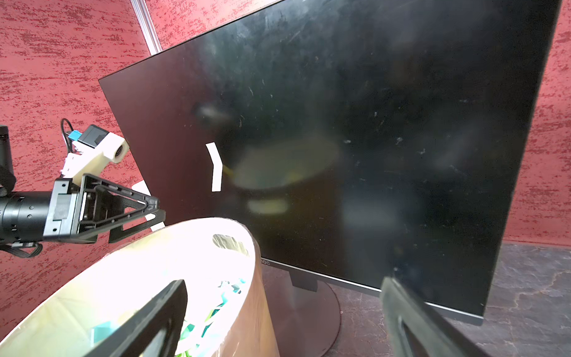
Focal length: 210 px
How far is pixel 38,287 from where the picture was taken? Give it in mm. No need to be exact. Reply in plain English.
554 millimeters or so.
Which is farther from the spot the photo was taken from, pixel 280,145 or pixel 44,155? Reply in plain English.
Pixel 44,155.
Nearer to camera: pixel 361,176, or pixel 54,77? Reply in plain English.
Going with pixel 361,176.
What's the additional depth of pixel 73,92 compared with pixel 229,93? Give it in mm. No need to be exact. Reply in plain English.
Close to 333 millimeters.
